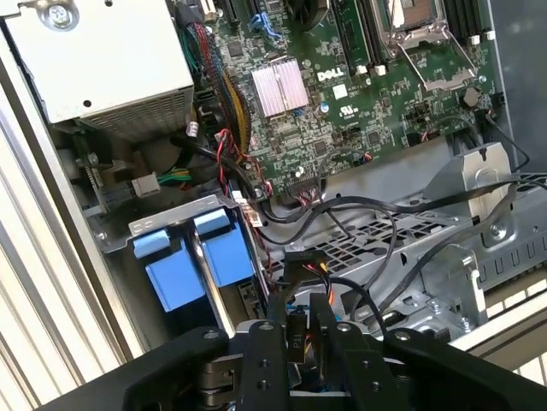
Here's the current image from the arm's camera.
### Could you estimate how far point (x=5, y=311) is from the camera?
292 mm

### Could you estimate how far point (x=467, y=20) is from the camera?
343 mm

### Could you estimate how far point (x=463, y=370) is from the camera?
89 mm

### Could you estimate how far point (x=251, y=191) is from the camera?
247 mm

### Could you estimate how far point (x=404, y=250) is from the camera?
269 mm

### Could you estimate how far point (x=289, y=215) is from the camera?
330 mm

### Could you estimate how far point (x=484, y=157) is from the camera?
279 mm

